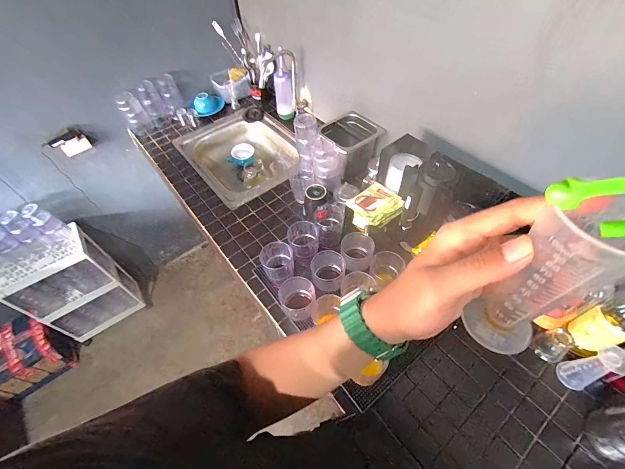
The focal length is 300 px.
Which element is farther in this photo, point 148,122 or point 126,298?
point 126,298

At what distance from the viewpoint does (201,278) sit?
1.96m

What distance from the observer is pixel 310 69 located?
1.17m

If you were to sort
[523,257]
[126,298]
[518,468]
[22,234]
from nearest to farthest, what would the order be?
[523,257] → [518,468] → [22,234] → [126,298]

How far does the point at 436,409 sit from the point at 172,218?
176.3 centimetres

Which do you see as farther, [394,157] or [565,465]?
[394,157]

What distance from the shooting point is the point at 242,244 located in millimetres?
919

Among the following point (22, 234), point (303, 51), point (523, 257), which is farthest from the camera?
point (22, 234)

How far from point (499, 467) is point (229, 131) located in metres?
1.39

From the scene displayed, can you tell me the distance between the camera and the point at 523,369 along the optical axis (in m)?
0.65

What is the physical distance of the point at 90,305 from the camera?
1586 mm

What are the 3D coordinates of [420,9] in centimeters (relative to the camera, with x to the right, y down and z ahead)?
(33.8, -70.6, 94.7)

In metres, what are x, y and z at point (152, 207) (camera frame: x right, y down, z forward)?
(-0.934, -0.156, 1.761)

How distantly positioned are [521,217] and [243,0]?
1.55 meters

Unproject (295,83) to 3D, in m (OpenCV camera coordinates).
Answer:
(-0.069, -0.603, 1.206)

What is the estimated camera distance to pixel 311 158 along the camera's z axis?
966 millimetres

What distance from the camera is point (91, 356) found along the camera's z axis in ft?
5.45

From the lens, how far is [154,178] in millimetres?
1634

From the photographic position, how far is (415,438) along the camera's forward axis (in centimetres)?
59.0

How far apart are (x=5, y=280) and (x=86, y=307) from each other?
343mm

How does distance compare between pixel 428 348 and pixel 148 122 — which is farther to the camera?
pixel 148 122

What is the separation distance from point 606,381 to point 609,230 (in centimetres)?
73.6

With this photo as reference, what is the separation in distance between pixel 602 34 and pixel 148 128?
151.6 centimetres
